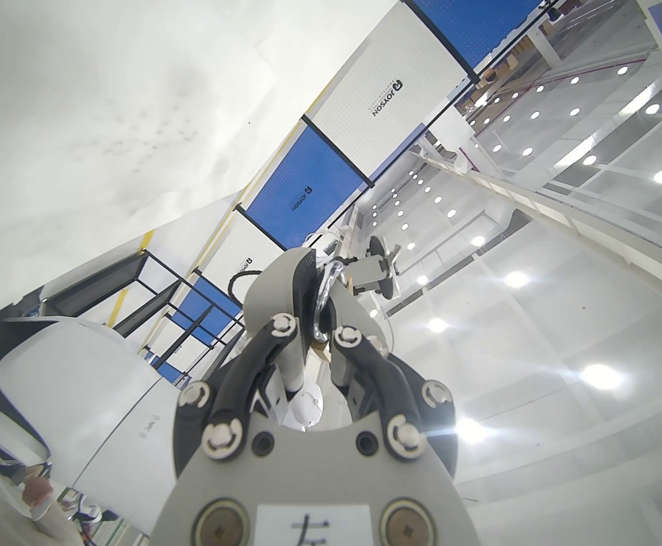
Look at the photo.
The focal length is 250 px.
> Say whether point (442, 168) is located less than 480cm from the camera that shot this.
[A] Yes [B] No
[B]
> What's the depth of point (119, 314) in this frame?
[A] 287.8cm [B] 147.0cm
[A]
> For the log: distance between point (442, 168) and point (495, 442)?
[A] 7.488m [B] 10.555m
[B]
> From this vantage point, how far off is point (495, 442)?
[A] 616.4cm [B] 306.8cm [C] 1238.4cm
[A]
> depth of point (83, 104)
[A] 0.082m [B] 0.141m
[B]
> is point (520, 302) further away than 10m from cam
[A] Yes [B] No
[B]
